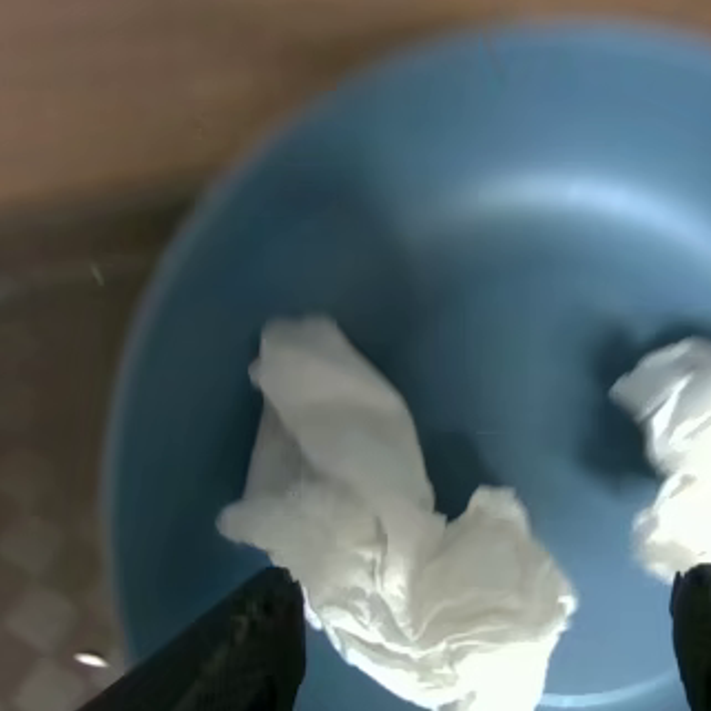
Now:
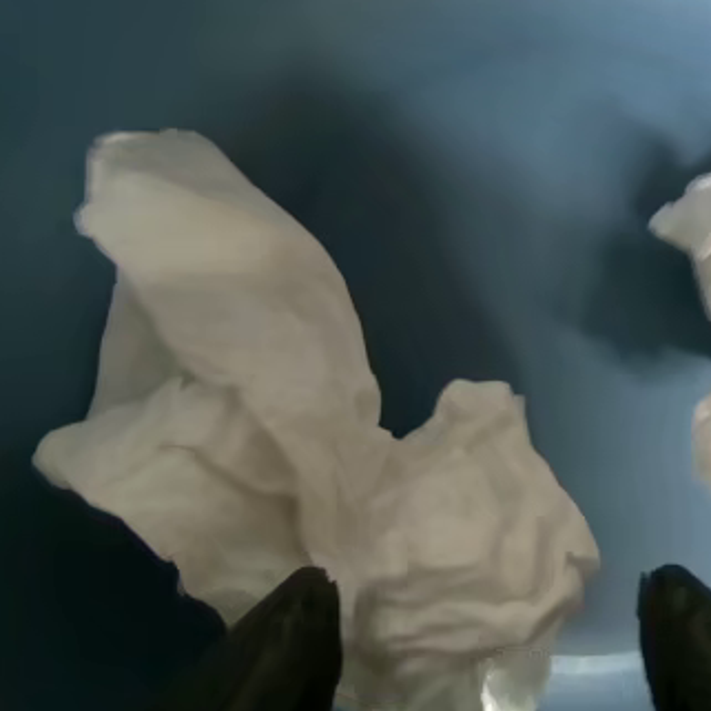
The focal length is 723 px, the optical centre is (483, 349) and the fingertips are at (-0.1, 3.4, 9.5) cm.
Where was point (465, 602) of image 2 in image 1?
[494, 630]
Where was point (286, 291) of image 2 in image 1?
[379, 426]
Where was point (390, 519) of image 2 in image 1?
[445, 574]
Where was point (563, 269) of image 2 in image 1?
[551, 416]
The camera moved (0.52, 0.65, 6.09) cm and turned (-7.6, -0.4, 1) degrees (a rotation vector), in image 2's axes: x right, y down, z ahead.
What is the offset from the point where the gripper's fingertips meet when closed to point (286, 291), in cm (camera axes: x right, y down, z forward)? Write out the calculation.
In image 1: (379, 426)
Lens distortion: small
With the camera's turn undone = (379, 426) rotated by (7.6, 0.4, -1) degrees = (385, 332)
Parallax in x = 385 − 286 = 99 px
Pixels from centre = 385 − 483 = -98 px
Depth = (focal length × move right − pixels from centre × move ahead) / parallax = (723 × 0.52 − (-98) × 6.09) / 99 = (375.96 − (-596.82)) / 99 = 972.78 / 99 = 9.8 cm
Right of the camera = (x − centre x) × depth / focal length = (286 − 483) × 9.8 / 723 = -2.7 cm
Down from the camera = (y − centre y) × depth / focal length = (291 − 349) × 9.8 / 723 = -0.8 cm
From the fingertips = (right, down, depth) − fingertips = (-2.7, -0.8, 9.8) − (-0.1, 3.4, 9.5) = (-2.6, -4.2, 0.3) cm
Would closing now pinch that exact spot? no
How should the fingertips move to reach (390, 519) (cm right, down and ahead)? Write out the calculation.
In image 1: (445, 574)
Lens distortion: small
With the camera's turn undone = (445, 574) rotated by (7.6, 0.4, -1) degrees = (454, 473)
Parallax in x = 454 − 390 = 64 px
Pixels from centre = 454 − 483 = -29 px
Depth = (focal length × move right − pixels from centre × move ahead) / parallax = (723 × 0.52 − (-29) × 6.09) / 64 = (375.96 − (-176.61)) / 64 = 552.57 / 64 = 8.6 cm
Right of the camera = (x − centre x) × depth / focal length = (390 − 483) × 8.6 / 723 = -1.1 cm
Down from the camera = (y − centre y) × depth / focal length = (519 − 349) × 8.6 / 723 = 2.0 cm
From the fingertips = (right, down, depth) − fingertips = (-1.1, 2.0, 8.6) − (-0.1, 3.4, 9.5) = (-1.0, -1.4, -0.9) cm
Would closing now pinch that exact spot? maybe
